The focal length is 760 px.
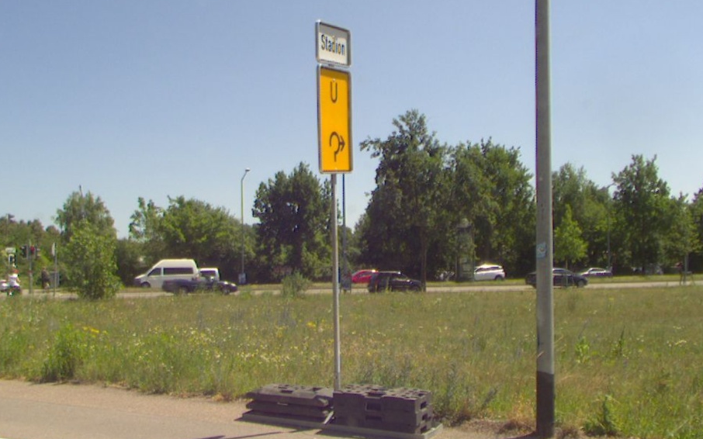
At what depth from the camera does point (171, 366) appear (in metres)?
8.97

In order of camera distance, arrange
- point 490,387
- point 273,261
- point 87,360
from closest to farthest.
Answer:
1. point 490,387
2. point 87,360
3. point 273,261

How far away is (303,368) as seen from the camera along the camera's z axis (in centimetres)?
924

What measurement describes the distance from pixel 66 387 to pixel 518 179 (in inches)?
2742

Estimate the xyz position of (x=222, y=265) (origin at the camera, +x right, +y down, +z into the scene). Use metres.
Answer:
(-12.71, 4.36, 73.66)

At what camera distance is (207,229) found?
66438 millimetres

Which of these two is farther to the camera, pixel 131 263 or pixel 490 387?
pixel 131 263

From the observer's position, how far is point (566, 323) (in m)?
19.9

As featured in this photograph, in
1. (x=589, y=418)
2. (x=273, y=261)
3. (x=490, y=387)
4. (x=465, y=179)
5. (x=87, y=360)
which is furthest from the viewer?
(x=273, y=261)

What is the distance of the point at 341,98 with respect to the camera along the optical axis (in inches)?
283

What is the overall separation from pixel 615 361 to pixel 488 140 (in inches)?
2601

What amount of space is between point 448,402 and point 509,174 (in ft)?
224

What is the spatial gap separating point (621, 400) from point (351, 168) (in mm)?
3546

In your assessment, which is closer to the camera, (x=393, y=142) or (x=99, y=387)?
(x=99, y=387)

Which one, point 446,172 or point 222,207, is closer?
point 446,172

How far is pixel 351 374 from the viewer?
9.24 metres

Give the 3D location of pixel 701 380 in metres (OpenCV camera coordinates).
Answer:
(3.70, 1.66, 8.33)

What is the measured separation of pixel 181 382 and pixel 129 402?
2.71 feet

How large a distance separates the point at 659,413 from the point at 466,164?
1508 inches

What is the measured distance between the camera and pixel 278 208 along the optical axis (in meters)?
71.9

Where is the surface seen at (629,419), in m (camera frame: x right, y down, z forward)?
(2.48, 1.73, 6.95)

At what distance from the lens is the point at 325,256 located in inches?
3119

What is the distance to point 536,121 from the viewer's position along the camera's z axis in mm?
6583
